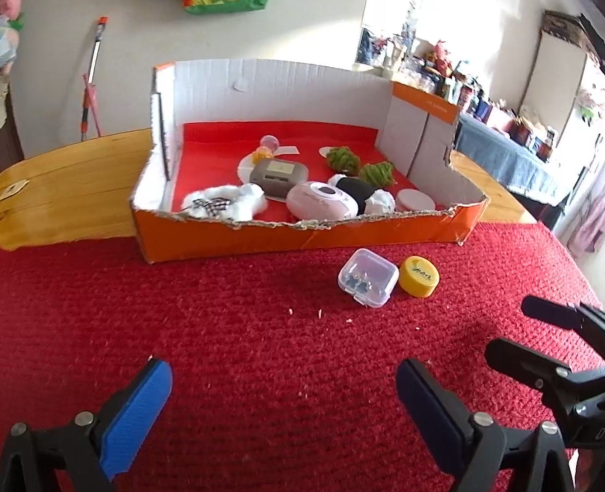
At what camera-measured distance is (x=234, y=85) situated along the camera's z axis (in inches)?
11.02

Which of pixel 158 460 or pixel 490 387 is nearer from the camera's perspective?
pixel 158 460

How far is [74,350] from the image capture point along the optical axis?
0.11 m

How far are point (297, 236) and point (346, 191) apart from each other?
0.08 m

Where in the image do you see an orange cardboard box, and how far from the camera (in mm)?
(300,239), 177 mm

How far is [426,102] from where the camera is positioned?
0.898ft

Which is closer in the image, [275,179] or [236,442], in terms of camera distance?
[236,442]

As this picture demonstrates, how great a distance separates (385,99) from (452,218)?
223 millimetres

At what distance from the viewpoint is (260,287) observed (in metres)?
0.17

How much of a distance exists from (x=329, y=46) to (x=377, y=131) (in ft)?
3.43

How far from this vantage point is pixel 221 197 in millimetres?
201

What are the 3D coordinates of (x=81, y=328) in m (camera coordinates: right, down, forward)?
(-0.130, 0.044, 0.120)

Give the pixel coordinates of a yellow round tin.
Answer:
[419,276]

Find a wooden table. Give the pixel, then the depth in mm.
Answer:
(56, 180), 235 mm

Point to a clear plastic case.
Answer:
(367, 277)

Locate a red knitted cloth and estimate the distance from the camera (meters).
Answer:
(237, 352), 0.133 meters

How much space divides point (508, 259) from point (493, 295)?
8.7cm

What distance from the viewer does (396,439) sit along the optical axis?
0.360ft

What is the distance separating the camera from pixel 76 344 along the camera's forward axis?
11.2cm

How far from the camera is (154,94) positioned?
0.17 m

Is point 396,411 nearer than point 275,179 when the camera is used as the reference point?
Yes

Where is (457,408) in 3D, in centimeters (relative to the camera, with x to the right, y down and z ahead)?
(5.1, 4.9, 6.7)
